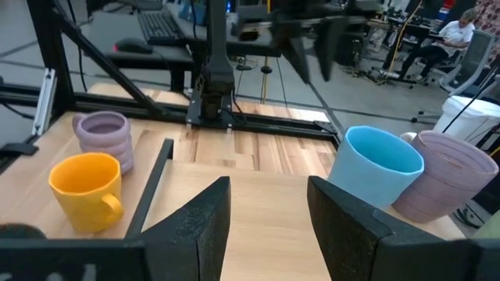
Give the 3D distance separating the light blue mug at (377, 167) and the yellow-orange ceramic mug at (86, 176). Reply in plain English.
About 408mm apart.

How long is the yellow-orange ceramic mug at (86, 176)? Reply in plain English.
119mm.

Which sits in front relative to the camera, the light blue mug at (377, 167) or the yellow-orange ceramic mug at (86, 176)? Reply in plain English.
The light blue mug, by the look of it.

